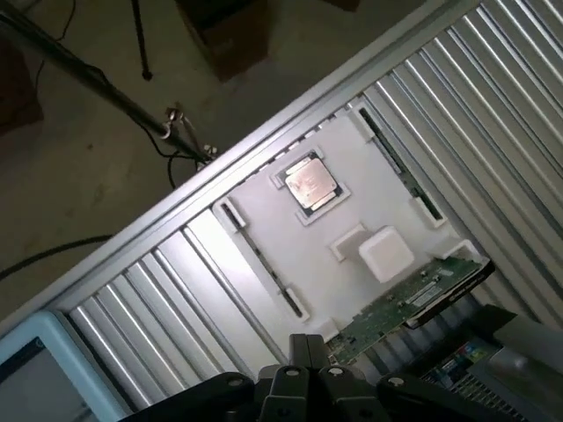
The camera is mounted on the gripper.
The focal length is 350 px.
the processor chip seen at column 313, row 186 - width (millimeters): 43
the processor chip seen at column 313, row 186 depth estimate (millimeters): 350
